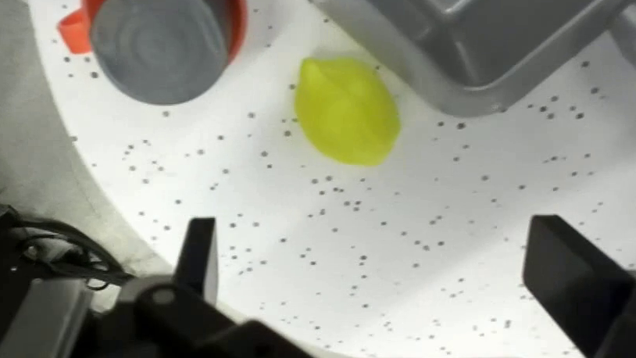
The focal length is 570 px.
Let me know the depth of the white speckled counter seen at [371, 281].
The white speckled counter seen at [371, 281] sits about 32.1 centimetres away.

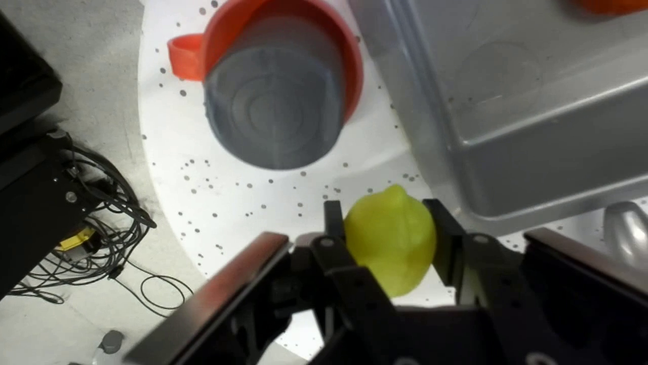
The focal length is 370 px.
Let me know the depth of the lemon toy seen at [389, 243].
The lemon toy seen at [389, 243] sits about 14.0 centimetres away.

